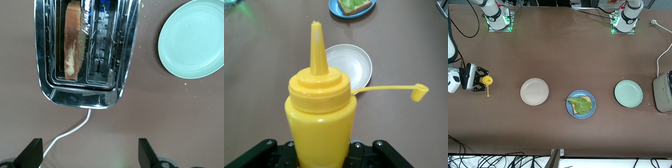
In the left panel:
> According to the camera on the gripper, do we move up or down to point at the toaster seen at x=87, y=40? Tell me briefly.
Should be up.
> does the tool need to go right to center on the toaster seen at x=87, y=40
no
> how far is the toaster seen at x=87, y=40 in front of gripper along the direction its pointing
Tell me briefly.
Approx. 99mm.
